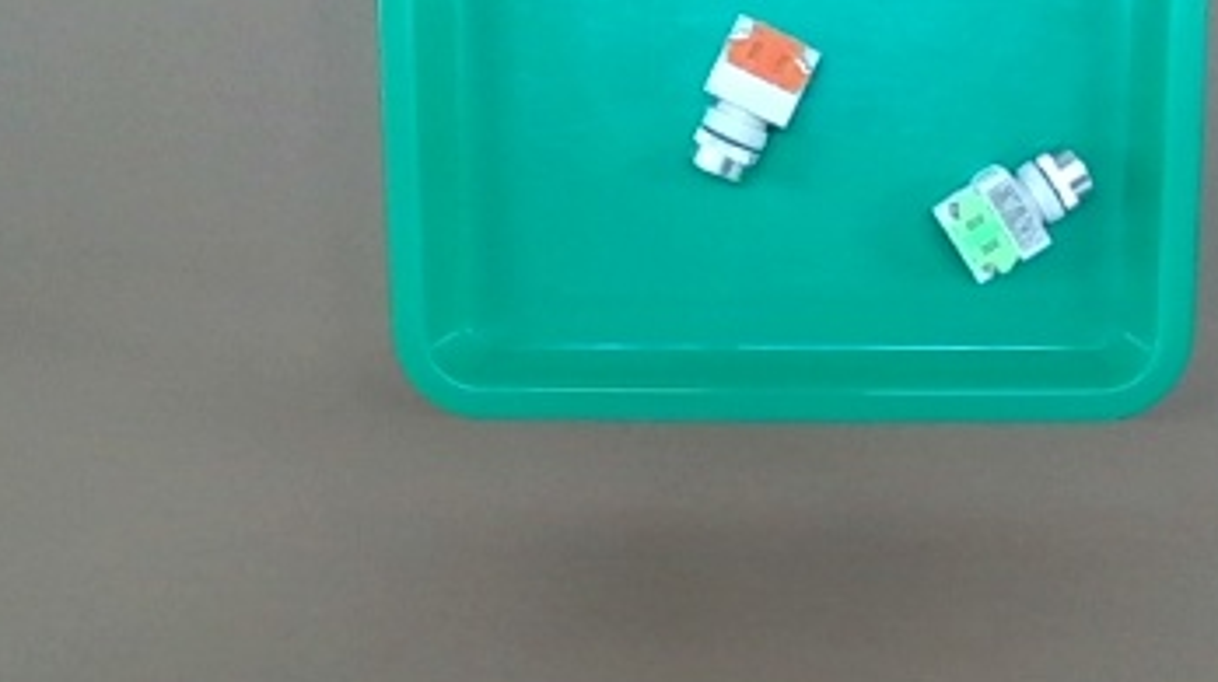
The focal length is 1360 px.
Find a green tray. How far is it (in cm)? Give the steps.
Position in the image: (523, 106)
Endpoints: (383, 92), (1202, 92)
Span in pixels = 1202 − 383 = 819 px
True span ≈ 33.1 cm
Depth = focal length × true span ÷ span in pixels = 1360 × 33.1 ÷ 819 = 55.0 cm
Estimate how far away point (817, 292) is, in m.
0.587
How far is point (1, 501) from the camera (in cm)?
60.7
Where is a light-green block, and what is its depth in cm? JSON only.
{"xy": [1002, 211], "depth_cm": 55.0}
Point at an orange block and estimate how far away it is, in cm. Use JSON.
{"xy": [754, 96], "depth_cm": 54.1}
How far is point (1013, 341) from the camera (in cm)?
58.8
